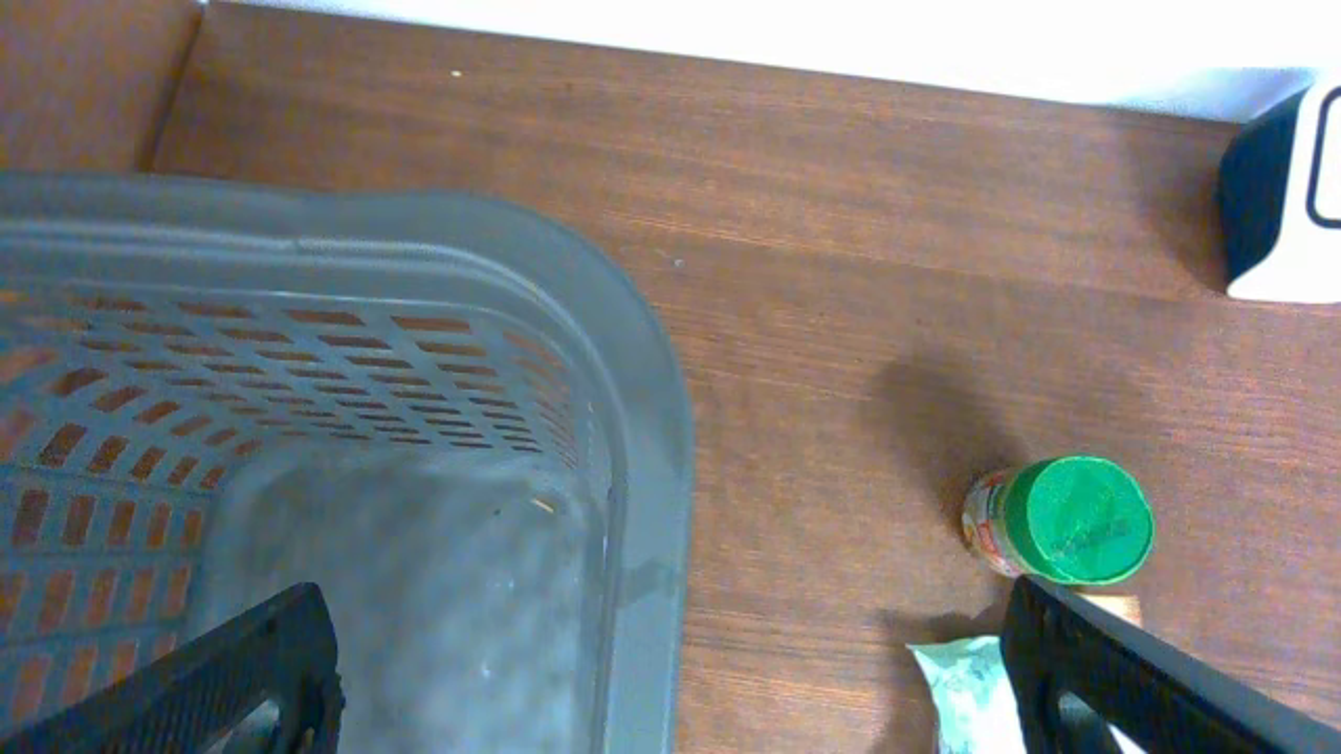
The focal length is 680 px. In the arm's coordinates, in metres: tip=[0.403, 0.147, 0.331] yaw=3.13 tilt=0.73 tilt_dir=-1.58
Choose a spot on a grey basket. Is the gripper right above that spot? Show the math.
Grey basket: at (627, 359)
Spot straight below the gripper: (669, 598)
Error right in the picture: about -0.012 m
Error up in the picture: about 0.058 m
Picture right, in the arm's axes = (cos(yaw), sin(yaw)) = (cos(3.13), sin(3.13)) = (-1.000, 0.012)
Picture up, in the arm's axes = (-sin(yaw), cos(yaw)) = (-0.012, -1.000)
Move = error right * picture right + error up * picture up = -0.012 * (-1.000, 0.012) + 0.058 * (-0.012, -1.000) = (0.011, -0.058) m
New position = tip + move = (0.403, 0.147) + (0.011, -0.058) = (0.414, 0.089) m
Length of the move = sqrt(0.011^2 + (-0.058)^2) = 0.059 m
Lined up (within 0.02 m)? 0.059 >= 0.02, so no
